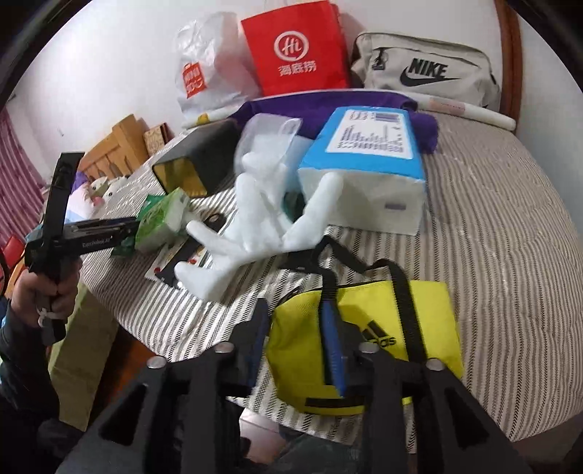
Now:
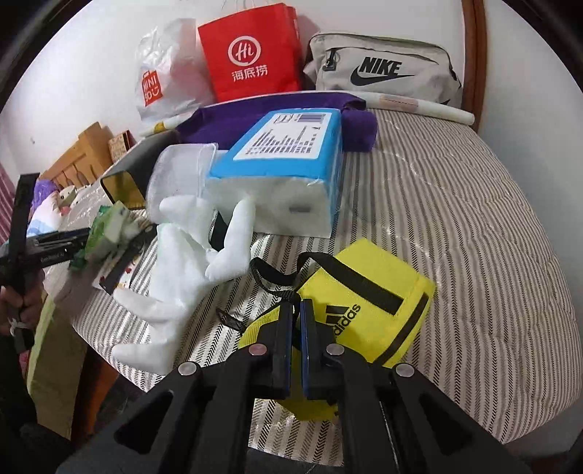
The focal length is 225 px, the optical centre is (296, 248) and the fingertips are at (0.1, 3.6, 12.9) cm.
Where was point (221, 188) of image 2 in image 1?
[315, 178]
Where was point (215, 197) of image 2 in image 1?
[306, 188]
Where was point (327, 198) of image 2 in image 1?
[423, 197]
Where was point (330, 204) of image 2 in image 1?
[422, 203]
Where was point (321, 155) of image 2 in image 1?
[414, 155]
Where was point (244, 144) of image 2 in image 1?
[331, 137]
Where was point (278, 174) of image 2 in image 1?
[380, 170]
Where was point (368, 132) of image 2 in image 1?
[431, 135]
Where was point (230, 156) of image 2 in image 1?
[320, 147]
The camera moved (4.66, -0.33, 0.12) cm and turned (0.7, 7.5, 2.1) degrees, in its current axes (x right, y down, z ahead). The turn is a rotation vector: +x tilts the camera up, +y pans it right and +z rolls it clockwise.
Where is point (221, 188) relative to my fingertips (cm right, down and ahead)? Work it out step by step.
Same point in image 1: (315, 178)
Lens distortion: too large to triangulate
Estimated depth ~ 15.1 cm
Right of the camera ~ -5.3 cm
Down from the camera ~ -4.3 cm
Offset = (right, down, depth) - fingertips = (-5.3, -4.3, 15.1) - (0.1, 3.6, 12.9) = (-5.4, -7.9, 2.2) cm
Is that point where the fingertips would close? no
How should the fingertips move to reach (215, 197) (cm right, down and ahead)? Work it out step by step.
Same point in image 1: (306, 188)
Lens distortion: too large to triangulate
Estimated depth ~ 16.0 cm
Right of the camera ~ -6.1 cm
Down from the camera ~ -3.9 cm
Offset = (right, down, depth) - fingertips = (-6.1, -3.9, 16.0) - (0.1, 3.6, 12.9) = (-6.2, -7.5, 3.1) cm
Is that point where the fingertips would close? no
